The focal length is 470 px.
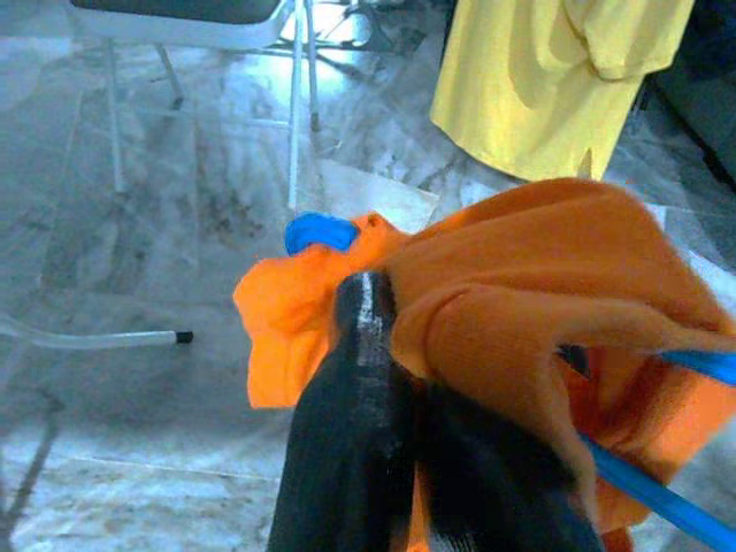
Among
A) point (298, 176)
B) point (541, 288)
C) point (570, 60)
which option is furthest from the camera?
point (298, 176)

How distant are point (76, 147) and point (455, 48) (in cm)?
90.7

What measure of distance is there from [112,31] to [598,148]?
35.88 inches

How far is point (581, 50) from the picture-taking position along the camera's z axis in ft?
2.64

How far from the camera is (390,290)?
0.08 metres

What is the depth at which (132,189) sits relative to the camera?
40.79 inches

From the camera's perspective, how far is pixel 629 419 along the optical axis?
0.09 metres

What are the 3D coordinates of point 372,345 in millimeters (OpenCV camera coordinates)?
(0, 9, 64)

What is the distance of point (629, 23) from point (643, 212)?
2.856 ft

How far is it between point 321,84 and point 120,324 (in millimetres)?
898

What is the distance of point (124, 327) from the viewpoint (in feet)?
2.75

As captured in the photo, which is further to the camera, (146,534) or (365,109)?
(365,109)

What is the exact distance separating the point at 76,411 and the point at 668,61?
1.12 metres

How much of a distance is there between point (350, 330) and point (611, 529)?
0.235 feet

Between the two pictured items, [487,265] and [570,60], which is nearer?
[487,265]

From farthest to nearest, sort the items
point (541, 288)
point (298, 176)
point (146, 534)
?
point (298, 176), point (146, 534), point (541, 288)

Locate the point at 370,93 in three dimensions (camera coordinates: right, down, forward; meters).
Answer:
(-0.002, -0.543, 1.362)

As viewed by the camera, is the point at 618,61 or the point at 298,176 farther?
the point at 298,176

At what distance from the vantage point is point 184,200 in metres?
1.03

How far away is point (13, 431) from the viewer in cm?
72.1

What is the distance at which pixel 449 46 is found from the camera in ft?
3.12

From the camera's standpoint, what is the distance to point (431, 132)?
1270 millimetres

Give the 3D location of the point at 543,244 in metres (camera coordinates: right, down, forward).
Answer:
(0.029, -0.006, 0.078)
